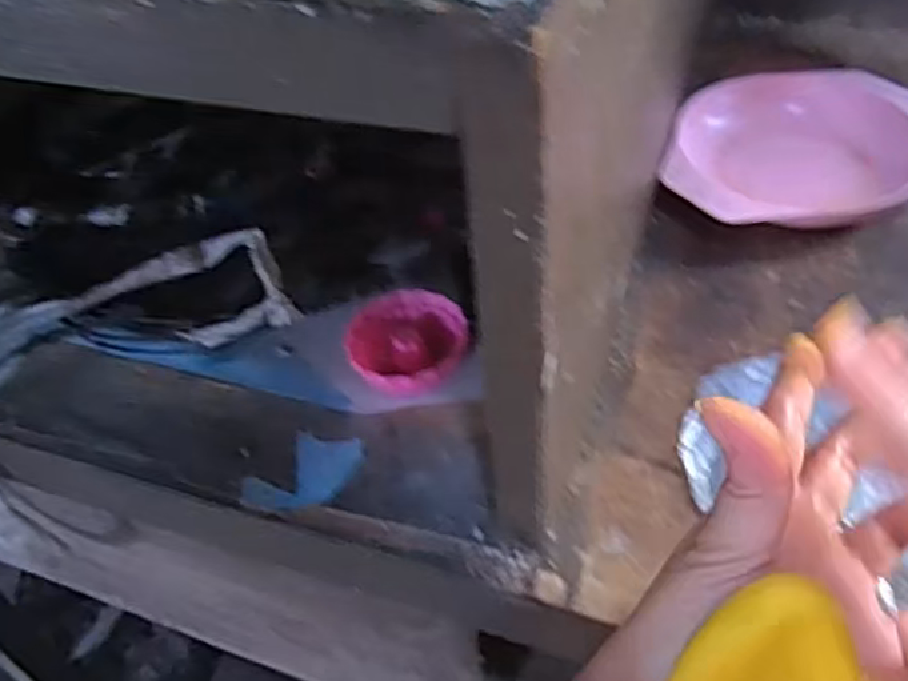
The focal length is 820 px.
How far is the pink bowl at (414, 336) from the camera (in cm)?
43.0
